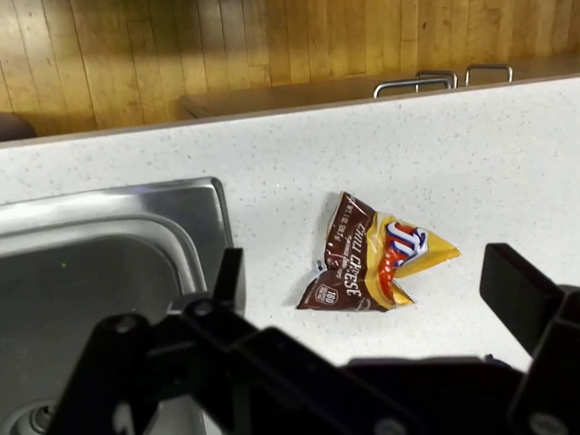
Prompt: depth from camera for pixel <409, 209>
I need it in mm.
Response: About 434mm

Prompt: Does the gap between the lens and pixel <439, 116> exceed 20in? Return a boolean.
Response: False

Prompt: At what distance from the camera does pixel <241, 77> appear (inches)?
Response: About 46.8in

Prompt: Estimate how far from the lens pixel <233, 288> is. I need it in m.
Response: About 0.127m

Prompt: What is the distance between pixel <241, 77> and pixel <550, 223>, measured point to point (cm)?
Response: About 89.4cm

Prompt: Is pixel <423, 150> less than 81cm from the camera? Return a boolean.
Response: True

